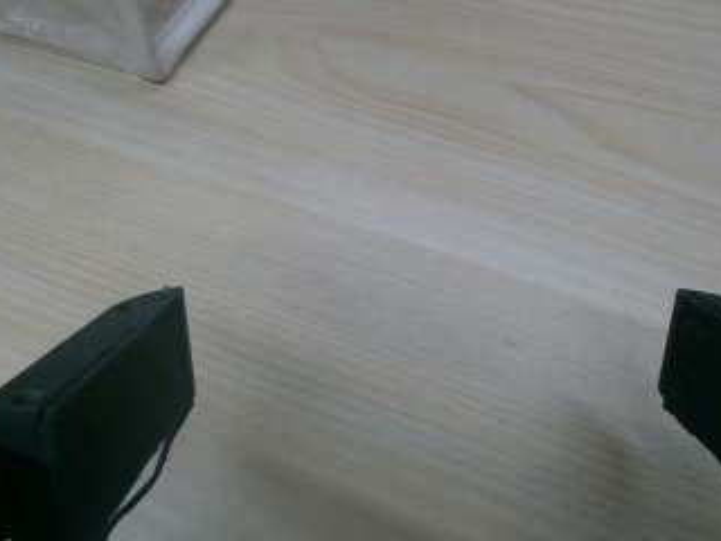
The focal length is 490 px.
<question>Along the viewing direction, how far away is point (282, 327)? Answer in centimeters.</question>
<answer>11.9</answer>
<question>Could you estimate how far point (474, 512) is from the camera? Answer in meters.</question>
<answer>0.097</answer>
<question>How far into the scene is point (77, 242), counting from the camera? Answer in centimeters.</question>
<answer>13.6</answer>
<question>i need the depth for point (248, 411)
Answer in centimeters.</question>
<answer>11.0</answer>
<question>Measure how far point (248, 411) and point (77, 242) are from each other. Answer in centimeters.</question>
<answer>7.0</answer>
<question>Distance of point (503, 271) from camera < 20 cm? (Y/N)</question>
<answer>Y</answer>
